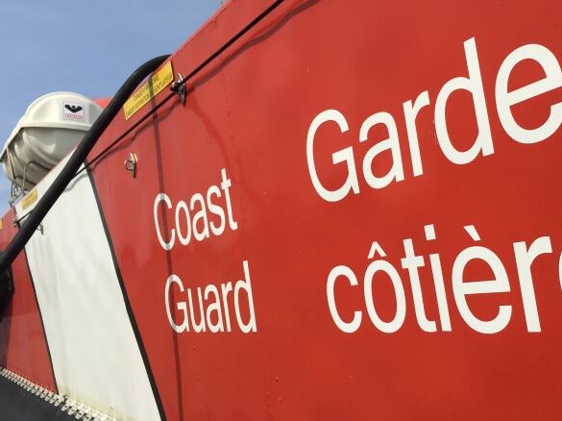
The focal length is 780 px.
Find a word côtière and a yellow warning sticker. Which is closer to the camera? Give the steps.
Word côtière: at (490, 287), depth ≈ 198.5 cm
Yellow warning sticker: at (149, 90), depth ≈ 325.3 cm
Depths: 198.5 < 325.3
Closer to the camera: word côtière
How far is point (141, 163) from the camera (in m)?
3.280
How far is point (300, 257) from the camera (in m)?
2.455
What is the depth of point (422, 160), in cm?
209.3
